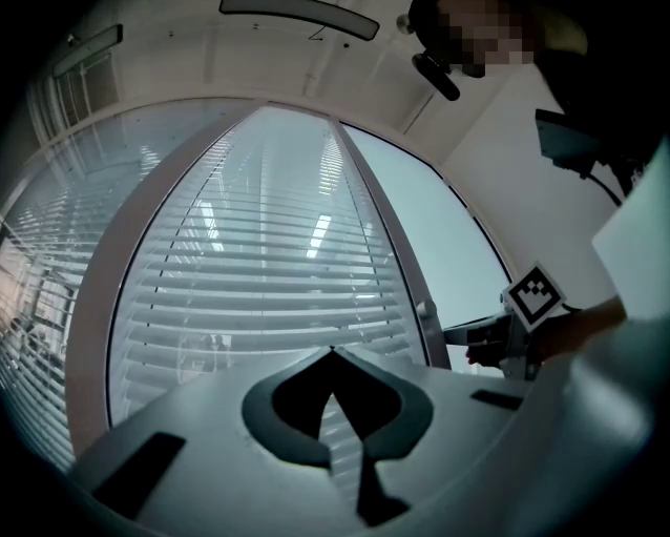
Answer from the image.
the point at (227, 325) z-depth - 14.1 cm
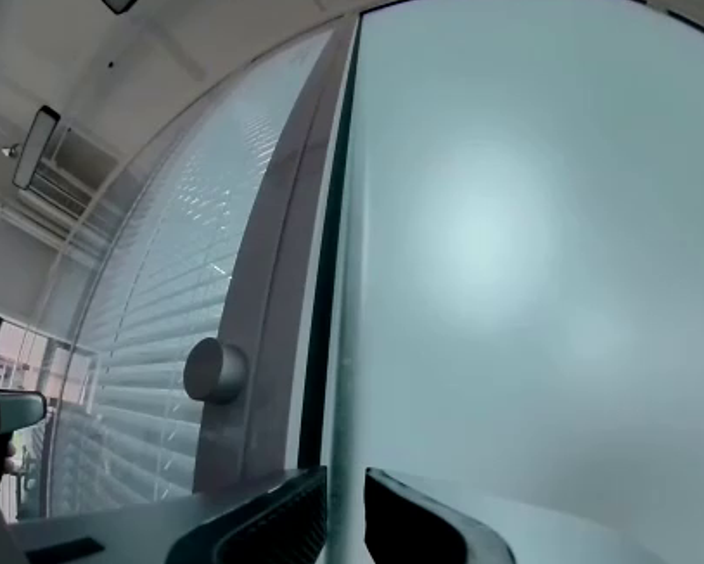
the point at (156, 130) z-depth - 110.0 cm
